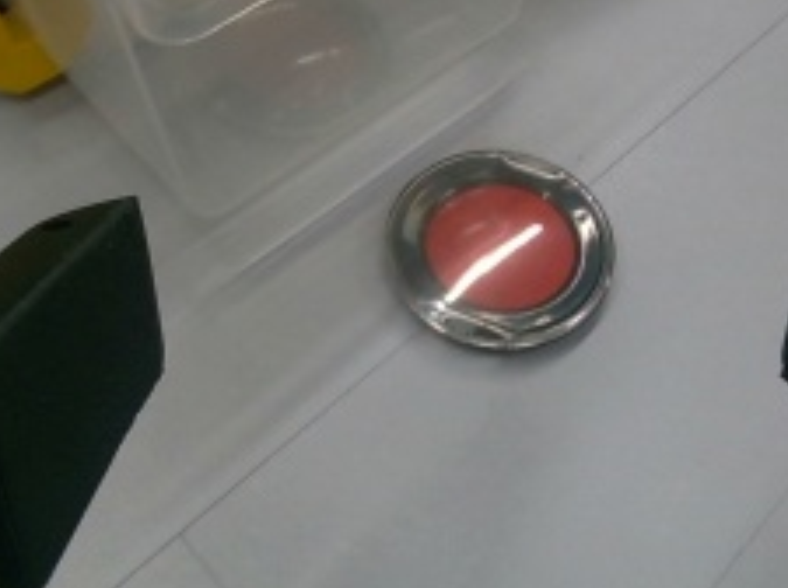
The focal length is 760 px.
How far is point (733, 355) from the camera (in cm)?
20.0
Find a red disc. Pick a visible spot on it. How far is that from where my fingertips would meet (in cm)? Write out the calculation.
Where the fingertips would meet: at (457, 271), depth ≈ 10.8 cm
Red disc: at (499, 232), depth ≈ 21.0 cm
Forward = object depth - fingertip depth = 21.0 - 10.8 = 10.2 cm
Right of the fingertips ≈ 1.6 cm
Down from the fingertips ≈ -1.5 cm
Distance = sqrt(forward^2 + right^2 + down^2) = sqrt(10.2^2 + 1.6^2 + (-1.5)^2) = 10.4 cm
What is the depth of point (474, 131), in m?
0.23
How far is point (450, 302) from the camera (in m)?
0.20
